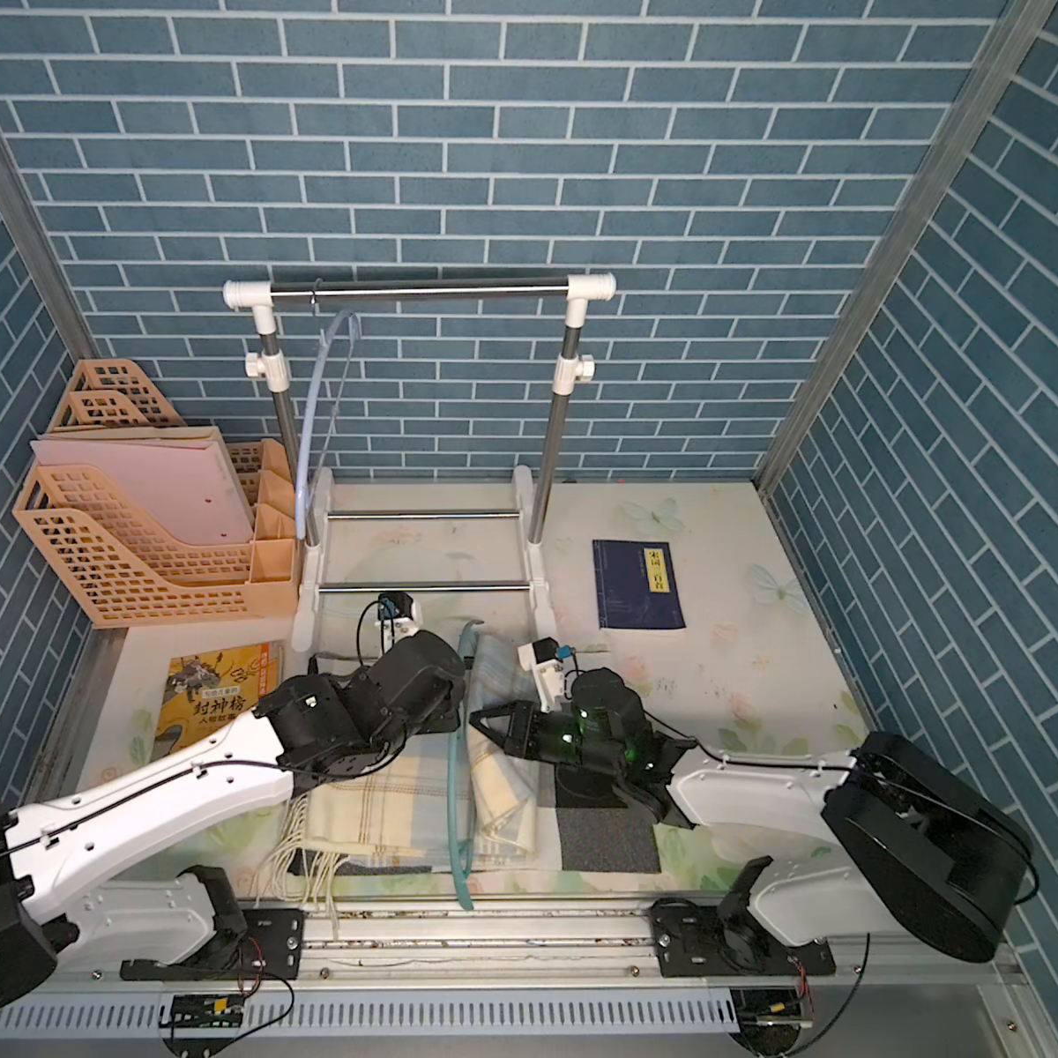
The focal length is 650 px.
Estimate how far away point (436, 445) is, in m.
1.216
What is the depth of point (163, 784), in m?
0.455
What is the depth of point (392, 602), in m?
0.667
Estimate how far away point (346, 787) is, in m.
0.845
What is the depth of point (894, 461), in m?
0.932
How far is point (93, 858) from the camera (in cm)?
41.7
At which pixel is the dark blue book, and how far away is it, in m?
(637, 583), 1.087 m
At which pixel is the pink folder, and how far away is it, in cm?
(184, 491), 91.7 cm
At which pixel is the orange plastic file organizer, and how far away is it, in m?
(116, 568), 0.915 m
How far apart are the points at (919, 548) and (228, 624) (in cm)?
99.7
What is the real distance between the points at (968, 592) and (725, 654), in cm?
32.2
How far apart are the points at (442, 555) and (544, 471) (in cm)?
26.7
